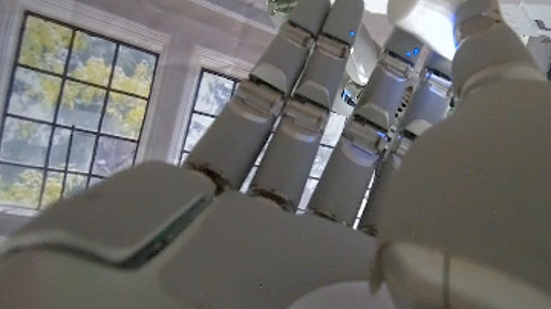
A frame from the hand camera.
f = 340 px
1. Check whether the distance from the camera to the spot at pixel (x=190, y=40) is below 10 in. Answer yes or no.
No.
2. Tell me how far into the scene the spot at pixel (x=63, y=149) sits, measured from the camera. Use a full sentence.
The z-distance from the camera to the spot at pixel (x=63, y=149) is 22.9 in.
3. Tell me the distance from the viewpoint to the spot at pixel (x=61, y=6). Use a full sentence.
Seen from the camera, the spot at pixel (x=61, y=6) lies at a depth of 20.9 in.
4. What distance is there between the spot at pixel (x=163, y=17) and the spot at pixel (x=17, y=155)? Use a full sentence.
The Euclidean distance from the spot at pixel (x=163, y=17) to the spot at pixel (x=17, y=155) measures 10.7 in.
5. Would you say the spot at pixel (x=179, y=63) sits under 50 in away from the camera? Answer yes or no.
Yes.
